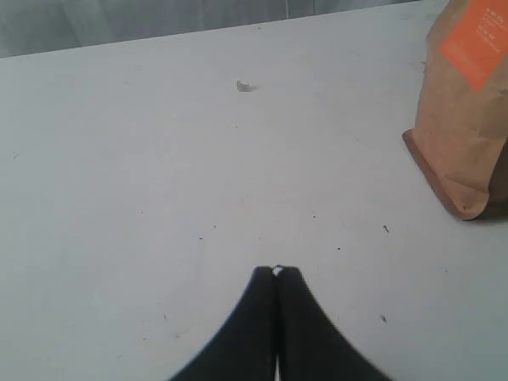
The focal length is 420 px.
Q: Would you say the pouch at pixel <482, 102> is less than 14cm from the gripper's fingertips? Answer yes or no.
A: No.
